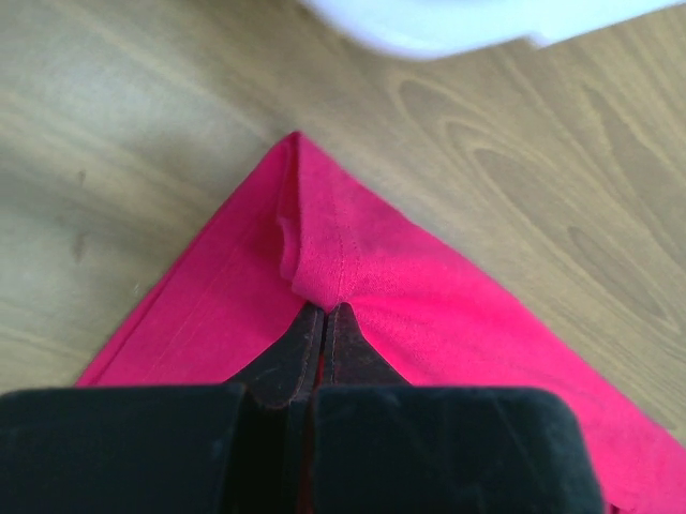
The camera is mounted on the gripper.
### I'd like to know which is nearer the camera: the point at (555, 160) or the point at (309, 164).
The point at (309, 164).

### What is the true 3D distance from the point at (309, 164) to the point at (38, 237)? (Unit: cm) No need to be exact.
11 centimeters.

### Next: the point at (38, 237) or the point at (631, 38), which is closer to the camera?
The point at (38, 237).

